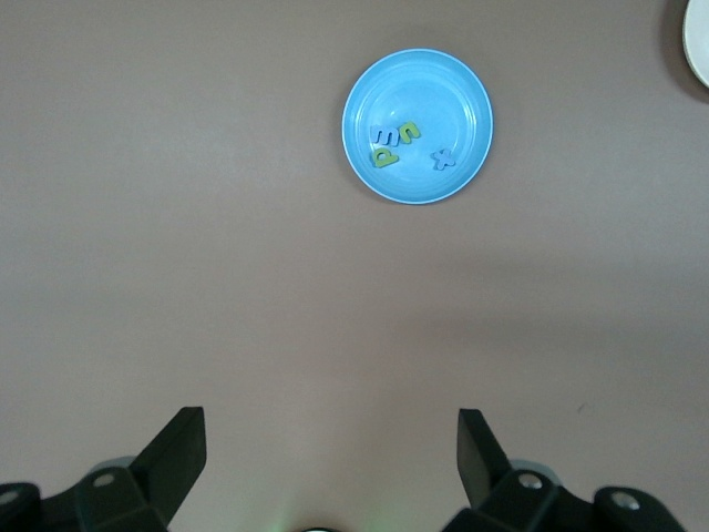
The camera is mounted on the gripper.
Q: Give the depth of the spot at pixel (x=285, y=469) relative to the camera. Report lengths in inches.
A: ~27 inches
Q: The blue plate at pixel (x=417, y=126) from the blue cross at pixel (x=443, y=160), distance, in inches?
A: ~2 inches
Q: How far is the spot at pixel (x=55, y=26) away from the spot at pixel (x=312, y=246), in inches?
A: ~18 inches
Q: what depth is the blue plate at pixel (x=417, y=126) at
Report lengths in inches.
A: ~23 inches
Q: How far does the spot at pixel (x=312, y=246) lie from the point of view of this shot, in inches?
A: ~25 inches
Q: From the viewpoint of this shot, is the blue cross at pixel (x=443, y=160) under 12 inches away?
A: No
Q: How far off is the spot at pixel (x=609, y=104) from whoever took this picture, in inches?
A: ~23 inches
